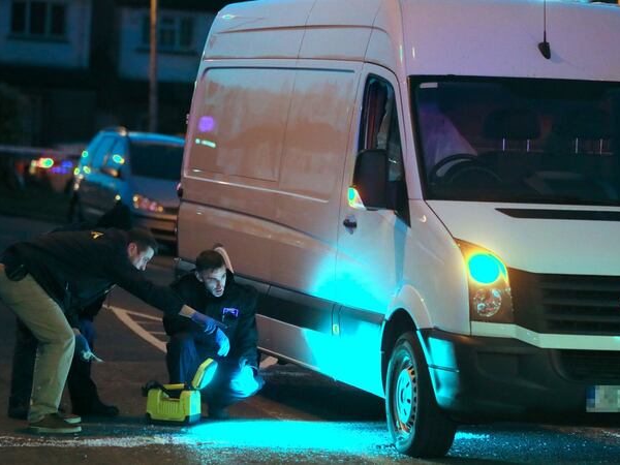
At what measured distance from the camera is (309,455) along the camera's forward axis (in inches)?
348

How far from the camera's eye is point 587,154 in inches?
369

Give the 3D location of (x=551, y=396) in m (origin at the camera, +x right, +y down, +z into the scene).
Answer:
(1.20, 0.82, 8.21)

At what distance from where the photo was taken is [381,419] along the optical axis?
10625 mm

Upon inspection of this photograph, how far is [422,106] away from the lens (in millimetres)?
9286

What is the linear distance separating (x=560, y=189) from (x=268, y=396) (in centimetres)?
319

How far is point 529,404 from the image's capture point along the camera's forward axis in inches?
324

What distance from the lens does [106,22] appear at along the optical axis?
57.8 m

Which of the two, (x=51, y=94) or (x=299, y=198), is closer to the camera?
(x=299, y=198)

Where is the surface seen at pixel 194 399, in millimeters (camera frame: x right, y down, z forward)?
(-684, 991, 9829)

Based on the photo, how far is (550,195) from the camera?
29.5 ft

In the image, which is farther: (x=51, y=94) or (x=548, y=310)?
(x=51, y=94)

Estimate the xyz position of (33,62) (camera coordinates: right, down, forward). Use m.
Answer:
(-9.52, -5.86, 57.12)

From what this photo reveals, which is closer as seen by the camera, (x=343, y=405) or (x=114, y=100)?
(x=343, y=405)

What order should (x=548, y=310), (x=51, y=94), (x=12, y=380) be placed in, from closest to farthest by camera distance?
1. (x=548, y=310)
2. (x=12, y=380)
3. (x=51, y=94)

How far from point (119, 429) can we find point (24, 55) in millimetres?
48854

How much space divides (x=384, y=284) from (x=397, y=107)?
1.01 meters

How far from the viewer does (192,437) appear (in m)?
9.38

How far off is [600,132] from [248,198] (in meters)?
2.90

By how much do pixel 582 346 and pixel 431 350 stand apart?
30.5 inches

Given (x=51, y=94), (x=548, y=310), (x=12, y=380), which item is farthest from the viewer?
(x=51, y=94)

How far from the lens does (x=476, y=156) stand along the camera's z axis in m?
9.21

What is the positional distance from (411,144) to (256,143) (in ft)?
8.30
